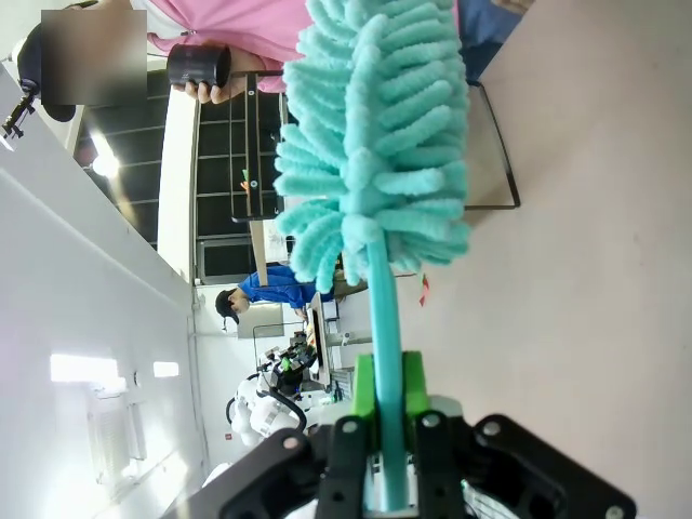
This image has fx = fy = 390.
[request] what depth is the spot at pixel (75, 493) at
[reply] 1.83 meters
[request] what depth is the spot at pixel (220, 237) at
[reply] 6.22 meters
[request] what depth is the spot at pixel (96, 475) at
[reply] 2.19 meters
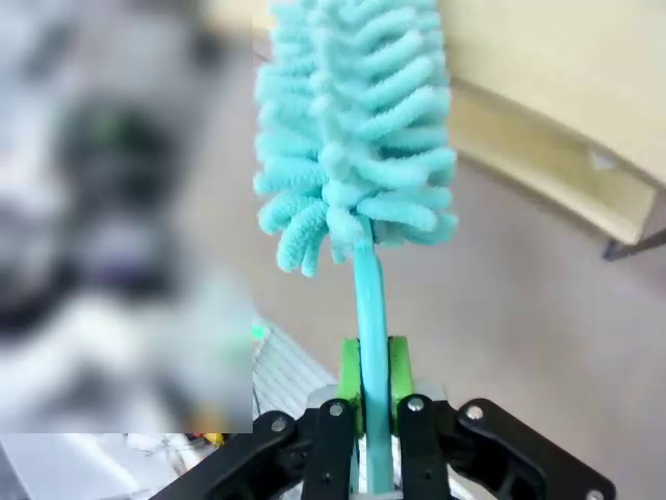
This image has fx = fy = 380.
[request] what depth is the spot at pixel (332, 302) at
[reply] 0.59 meters
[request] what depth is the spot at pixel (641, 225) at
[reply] 0.23 meters
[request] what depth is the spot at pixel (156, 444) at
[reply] 0.87 meters
